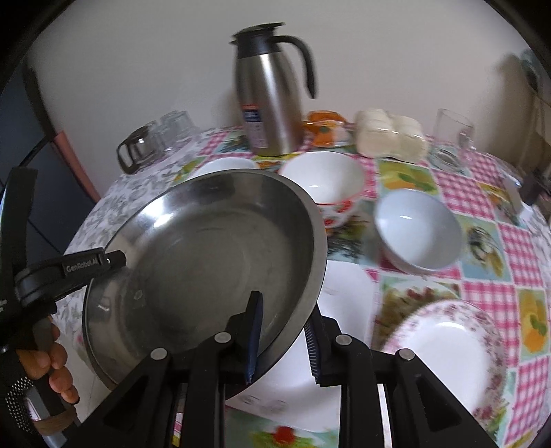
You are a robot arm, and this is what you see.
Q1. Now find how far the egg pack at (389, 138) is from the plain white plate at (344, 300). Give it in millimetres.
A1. It's about 300mm.

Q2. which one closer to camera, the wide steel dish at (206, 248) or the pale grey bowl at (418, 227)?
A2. Looks like the wide steel dish.

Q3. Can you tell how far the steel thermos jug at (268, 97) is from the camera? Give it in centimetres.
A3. 31.3cm from the camera.

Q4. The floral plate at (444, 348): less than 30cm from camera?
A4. Yes

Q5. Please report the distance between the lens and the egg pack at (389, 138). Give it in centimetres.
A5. Depth: 31.1cm.

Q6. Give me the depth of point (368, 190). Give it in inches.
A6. Depth: 12.1in.

